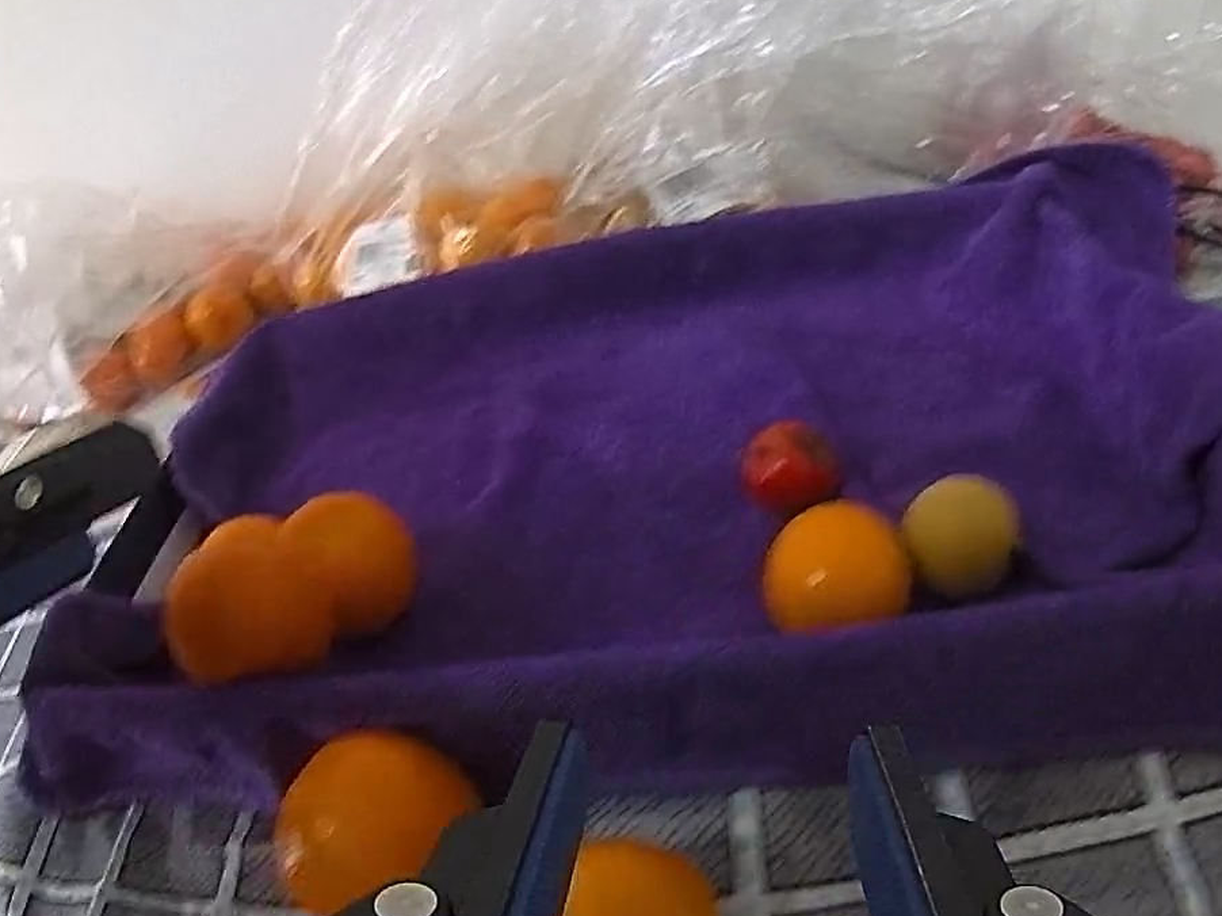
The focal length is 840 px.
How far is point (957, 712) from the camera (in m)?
0.152
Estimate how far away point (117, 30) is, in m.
0.352
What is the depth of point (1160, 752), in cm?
15.1
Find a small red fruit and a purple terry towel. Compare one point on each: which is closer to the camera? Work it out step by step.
Small red fruit: pixel (791, 472), depth ≈ 20.8 cm
Purple terry towel: pixel (550, 416), depth ≈ 27.4 cm
Depths: 20.8 < 27.4
Closer to the camera: small red fruit
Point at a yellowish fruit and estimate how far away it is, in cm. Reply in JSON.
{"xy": [965, 521], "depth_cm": 17.6}
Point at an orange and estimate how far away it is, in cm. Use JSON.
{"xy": [370, 801], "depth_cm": 14.0}
